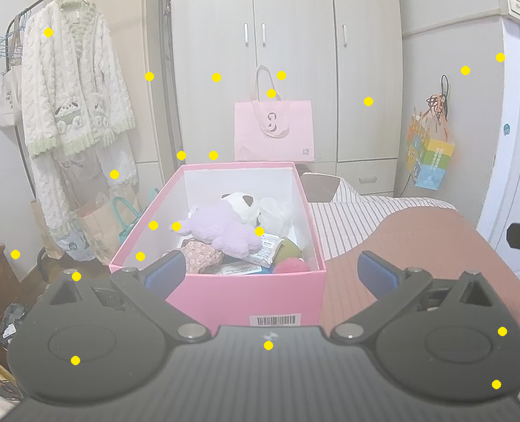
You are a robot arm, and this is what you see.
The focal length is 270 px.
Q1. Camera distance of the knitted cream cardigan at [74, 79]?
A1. 74.4cm.

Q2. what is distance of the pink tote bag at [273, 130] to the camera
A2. 101.8cm.

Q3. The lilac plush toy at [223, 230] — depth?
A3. 33.4cm.

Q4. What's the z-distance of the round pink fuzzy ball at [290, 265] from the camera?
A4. 32.3cm.

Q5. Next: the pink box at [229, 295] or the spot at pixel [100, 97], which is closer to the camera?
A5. The pink box at [229, 295].

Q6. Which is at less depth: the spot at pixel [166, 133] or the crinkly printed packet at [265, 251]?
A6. The crinkly printed packet at [265, 251].

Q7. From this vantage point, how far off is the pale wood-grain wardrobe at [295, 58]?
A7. 98.3cm.

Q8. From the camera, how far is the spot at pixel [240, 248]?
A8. 31.9cm.

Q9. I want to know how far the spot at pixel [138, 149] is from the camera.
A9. 125.0cm.

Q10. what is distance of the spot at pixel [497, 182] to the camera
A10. 58.0cm.

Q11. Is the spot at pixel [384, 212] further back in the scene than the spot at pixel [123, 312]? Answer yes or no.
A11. Yes.

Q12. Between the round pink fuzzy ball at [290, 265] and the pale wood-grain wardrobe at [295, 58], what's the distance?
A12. 96.8cm.

